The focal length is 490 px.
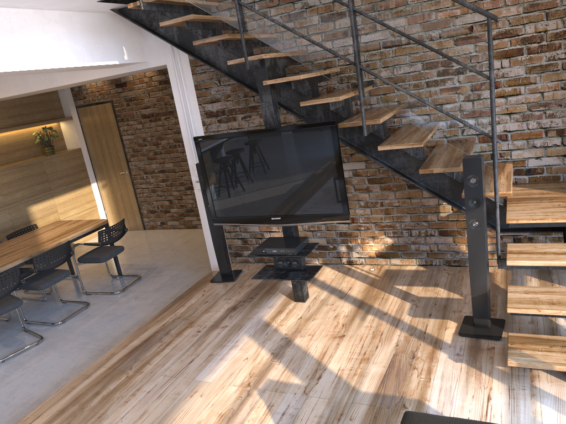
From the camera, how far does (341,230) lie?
4.72m

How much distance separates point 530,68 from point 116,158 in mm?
6180

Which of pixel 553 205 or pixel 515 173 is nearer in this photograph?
pixel 553 205

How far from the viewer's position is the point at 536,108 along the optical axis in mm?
3718

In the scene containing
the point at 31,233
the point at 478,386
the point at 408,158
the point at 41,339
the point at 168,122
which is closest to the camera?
the point at 478,386

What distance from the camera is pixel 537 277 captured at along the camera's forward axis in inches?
155

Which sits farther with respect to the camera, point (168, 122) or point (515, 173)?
point (168, 122)

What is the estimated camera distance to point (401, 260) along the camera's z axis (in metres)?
4.57

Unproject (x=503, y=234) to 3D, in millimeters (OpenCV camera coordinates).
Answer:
(1854, 125, 4116)

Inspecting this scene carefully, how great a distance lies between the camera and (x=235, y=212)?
13.1 feet

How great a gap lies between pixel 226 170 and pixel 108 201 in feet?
16.5

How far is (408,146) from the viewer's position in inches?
130

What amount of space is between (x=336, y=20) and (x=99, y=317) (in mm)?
3735

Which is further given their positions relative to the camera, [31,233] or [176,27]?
[31,233]

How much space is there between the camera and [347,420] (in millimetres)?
2712

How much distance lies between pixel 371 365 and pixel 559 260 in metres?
1.31

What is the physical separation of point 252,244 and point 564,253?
3.00 meters

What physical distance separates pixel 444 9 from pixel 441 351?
255 cm

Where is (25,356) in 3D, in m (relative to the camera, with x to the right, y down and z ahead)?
(-2.36, 1.26, 4.50)

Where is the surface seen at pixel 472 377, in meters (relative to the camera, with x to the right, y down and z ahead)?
(1.11, 0.93, 2.88)

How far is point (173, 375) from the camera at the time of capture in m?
3.43

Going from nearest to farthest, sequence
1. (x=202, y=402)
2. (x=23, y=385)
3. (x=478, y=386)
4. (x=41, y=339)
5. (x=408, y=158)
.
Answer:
(x=478, y=386)
(x=202, y=402)
(x=408, y=158)
(x=23, y=385)
(x=41, y=339)

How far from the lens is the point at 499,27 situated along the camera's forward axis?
365 cm
